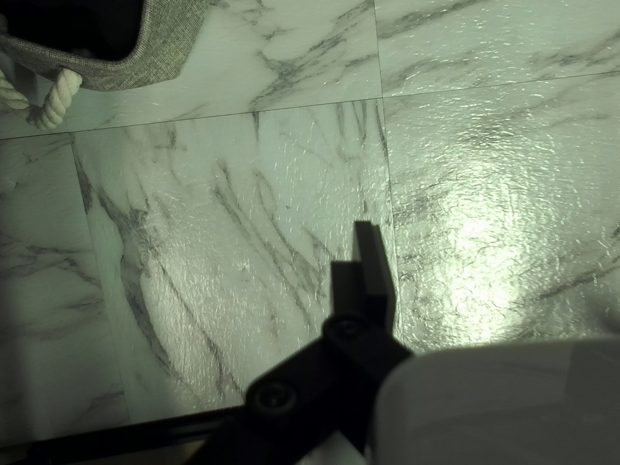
Give the depth of the point at [414, 26] relative to the camera. Give it in inches.
Somewhere near 18.3 in.
The point at [125, 227] vs the point at [52, 73]: how much deeper into the scene is the first? Give it in inches.
It's 3.4 in deeper.
whether the point at [404, 432] is farther from the viewer than the point at [21, 322]
Yes or no?
No
Which lies at the greater depth: the point at [487, 386] or the point at [91, 336]?
The point at [91, 336], it's more distant.
Give the 3D distance separating the point at [52, 73] and the point at [404, 432]. Give it in inches.
roughly 16.2 in
